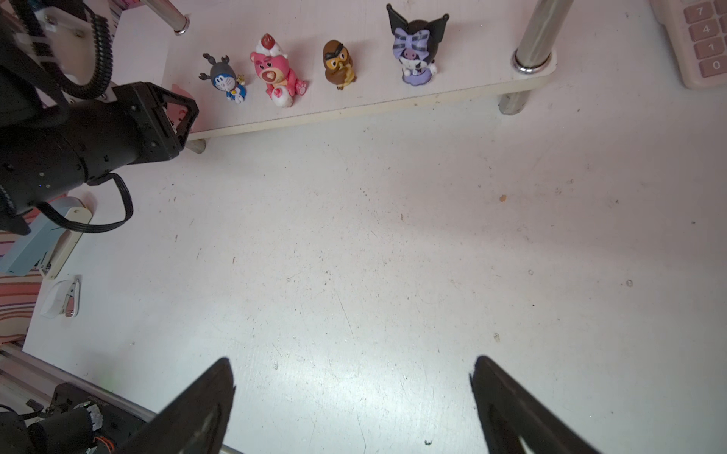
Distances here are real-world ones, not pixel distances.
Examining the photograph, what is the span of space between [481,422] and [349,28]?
365 mm

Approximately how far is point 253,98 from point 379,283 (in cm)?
27.3

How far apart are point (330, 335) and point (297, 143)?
0.255m

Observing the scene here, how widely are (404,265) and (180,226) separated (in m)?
0.365

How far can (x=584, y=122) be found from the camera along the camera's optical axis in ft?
0.899

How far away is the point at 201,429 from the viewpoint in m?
0.076

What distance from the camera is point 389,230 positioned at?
315 millimetres

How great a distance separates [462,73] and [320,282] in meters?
0.270

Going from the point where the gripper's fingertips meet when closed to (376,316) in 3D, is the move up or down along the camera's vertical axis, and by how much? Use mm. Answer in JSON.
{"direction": "down", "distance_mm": 49}

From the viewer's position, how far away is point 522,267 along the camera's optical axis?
26.6cm

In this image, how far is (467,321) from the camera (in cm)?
27.2

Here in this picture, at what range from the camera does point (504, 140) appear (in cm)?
29.5

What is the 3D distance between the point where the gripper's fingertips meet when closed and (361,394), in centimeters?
23.3

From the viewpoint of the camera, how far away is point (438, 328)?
0.279m

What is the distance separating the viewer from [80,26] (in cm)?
20.4

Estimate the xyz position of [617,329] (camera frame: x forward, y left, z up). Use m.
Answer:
(0.235, -0.247, -0.089)

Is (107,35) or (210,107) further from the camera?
(210,107)

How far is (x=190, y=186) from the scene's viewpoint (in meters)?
0.428

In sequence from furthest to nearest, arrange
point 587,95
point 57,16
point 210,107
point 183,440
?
point 210,107
point 587,95
point 57,16
point 183,440

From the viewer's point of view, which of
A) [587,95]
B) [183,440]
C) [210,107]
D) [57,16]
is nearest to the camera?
[183,440]

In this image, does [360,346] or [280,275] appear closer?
[360,346]

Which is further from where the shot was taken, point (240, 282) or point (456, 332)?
point (240, 282)

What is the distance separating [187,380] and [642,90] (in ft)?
2.092

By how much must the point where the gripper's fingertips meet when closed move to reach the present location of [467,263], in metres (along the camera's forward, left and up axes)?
(0.187, -0.129, 0.012)

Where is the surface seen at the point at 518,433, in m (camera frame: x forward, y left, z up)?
(0.071, -0.047, -0.054)

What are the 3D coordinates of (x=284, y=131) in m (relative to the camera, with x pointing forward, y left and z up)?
(0.391, 0.101, 0.136)

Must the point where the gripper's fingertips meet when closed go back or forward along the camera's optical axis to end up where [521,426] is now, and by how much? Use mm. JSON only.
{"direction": "back", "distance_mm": 26}
